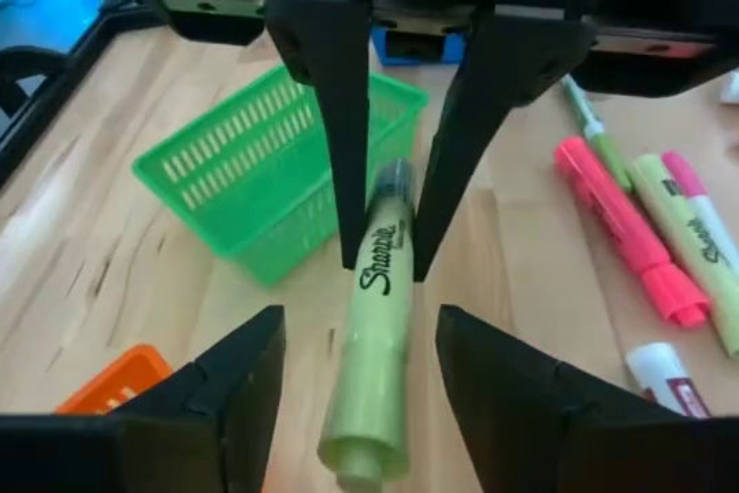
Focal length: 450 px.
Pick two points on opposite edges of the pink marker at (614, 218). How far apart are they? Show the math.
Physical size ≈ 12.3 cm
Endpoints: (558, 145), (697, 324)
Size in the image = sqrt((697 - 558)^2 + (324 - 145)^2) = 227 px
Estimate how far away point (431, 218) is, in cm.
13.1
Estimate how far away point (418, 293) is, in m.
0.24
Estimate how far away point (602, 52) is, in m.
0.15
